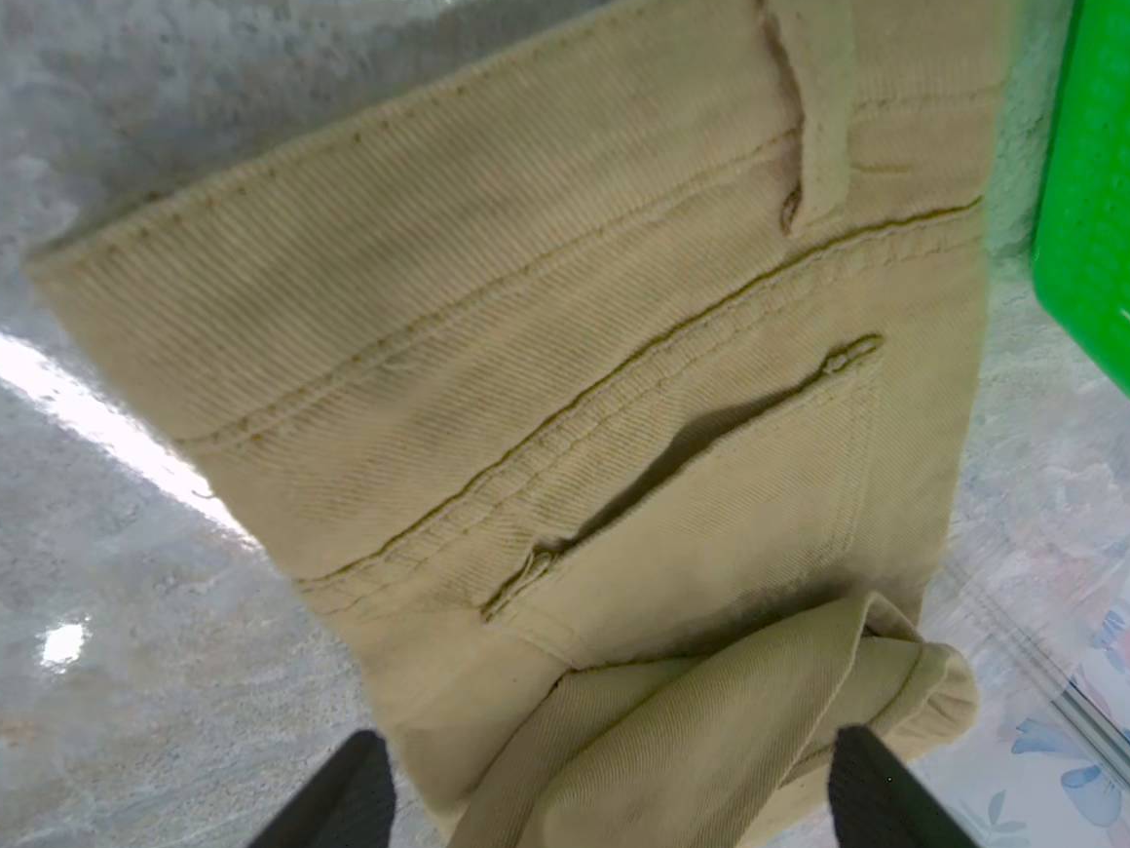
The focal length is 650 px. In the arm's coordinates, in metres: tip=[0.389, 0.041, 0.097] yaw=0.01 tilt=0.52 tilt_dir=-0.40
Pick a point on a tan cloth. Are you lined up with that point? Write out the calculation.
Tan cloth: pixel (551, 348)
Spot straight below the gripper: (488, 489)
Gap right in the picture: about 0.017 m
Gap up in the picture: about 0.026 m
Picture right, in the arm's axes = (cos(yaw), sin(yaw)) = (cos(0.01), sin(0.01)) = (1.000, 0.010)
Picture up, in the arm's axes = (-sin(yaw), cos(yaw)) = (-0.010, 1.000)
Move = gap right * picture right + gap up * picture up = 0.017 * (1.000, 0.010) + 0.026 * (-0.010, 1.000) = (0.017, 0.026) m
New position = tip + move = (0.389, 0.041) + (0.017, 0.026) = (0.406, 0.067) m
Distance to move = sqrt(0.017^2 + 0.026^2) = 0.031 m
Lined up (within 0.02 m)? 0.031 >= 0.02, so no
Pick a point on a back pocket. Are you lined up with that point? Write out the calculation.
Back pocket: pixel (714, 551)
Spot straight below the gripper: (488, 489)
Gap right in the picture: about 0.062 m
Gap up in the picture: about -0.058 m
Picture right, in the arm's axes = (cos(yaw), sin(yaw)) = (cos(0.01), sin(0.01)) = (1.000, 0.010)
Picture up, in the arm's axes = (-sin(yaw), cos(yaw)) = (-0.010, 1.000)
Move = gap right * picture right + gap up * picture up = 0.062 * (1.000, 0.010) + (-0.058) * (-0.010, 1.000) = (0.063, -0.057) m
New position = tip + move = (0.389, 0.041) + (0.063, -0.057) = (0.452, -0.016) m
Distance to move = sqrt(0.063^2 + (-0.057)^2) = 0.085 m
Lined up (within 0.02 m)? 0.085 >= 0.02, so no
